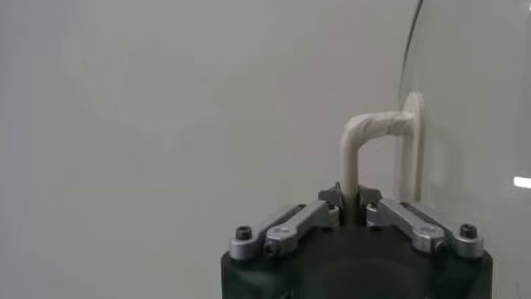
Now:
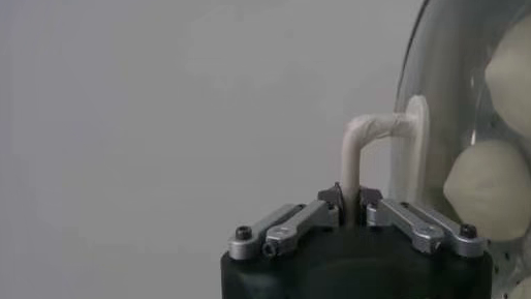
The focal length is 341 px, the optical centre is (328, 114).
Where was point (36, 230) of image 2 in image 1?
[212, 122]
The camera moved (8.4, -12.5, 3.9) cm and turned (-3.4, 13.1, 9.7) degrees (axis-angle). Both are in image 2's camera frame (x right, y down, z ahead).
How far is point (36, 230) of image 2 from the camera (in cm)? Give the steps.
Same point in image 1: (212, 122)
Lens distortion: small
Without the rotation = (212, 122) rotated by (3.4, -13.1, -9.7) degrees = (118, 130)
Parallax in y = 130 − 230 = -100 px
Pixels from centre = 130 − 114 = 16 px
Depth = (focal length × move down − pixels from centre × move ahead) ÷ parallax = (341 × (-12.5) − 16 × 3.9) ÷ (-100) = (-4262.5 − 62.4) ÷ (-100) = -4324.9 ÷ (-100) = 43.2 cm
